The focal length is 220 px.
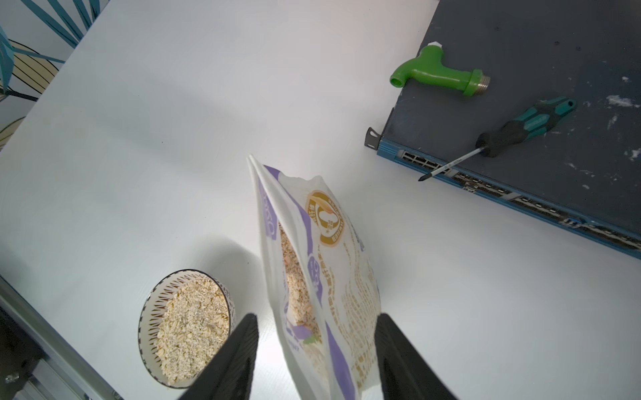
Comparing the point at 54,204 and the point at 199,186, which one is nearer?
the point at 199,186

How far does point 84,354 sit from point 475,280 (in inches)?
21.26

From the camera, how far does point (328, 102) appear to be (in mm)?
354

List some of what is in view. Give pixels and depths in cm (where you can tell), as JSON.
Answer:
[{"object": "bag", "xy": [329, 263]}, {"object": "bowl", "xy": [187, 325], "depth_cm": 27.2}, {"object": "screwdriver", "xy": [513, 133], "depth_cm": 23.6}, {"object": "green plastic tap", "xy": [436, 74], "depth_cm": 26.9}]

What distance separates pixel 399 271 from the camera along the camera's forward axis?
11.25 inches

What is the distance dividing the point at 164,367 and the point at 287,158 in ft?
0.933

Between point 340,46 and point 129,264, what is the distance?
46.5 centimetres

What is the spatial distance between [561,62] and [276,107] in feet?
1.214

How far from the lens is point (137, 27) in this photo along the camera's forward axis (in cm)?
45.7

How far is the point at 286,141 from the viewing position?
1.147ft

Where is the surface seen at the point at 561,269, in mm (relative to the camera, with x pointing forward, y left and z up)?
(261, -286, -79)

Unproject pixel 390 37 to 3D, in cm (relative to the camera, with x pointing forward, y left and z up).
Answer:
(36.4, -12.2, 24.1)

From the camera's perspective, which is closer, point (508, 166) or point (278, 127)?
point (508, 166)

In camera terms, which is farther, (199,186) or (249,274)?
(199,186)

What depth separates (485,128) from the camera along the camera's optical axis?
26.4 centimetres

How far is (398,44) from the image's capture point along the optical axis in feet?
1.177

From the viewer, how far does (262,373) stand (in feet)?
0.938

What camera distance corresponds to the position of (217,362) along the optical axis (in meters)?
0.065
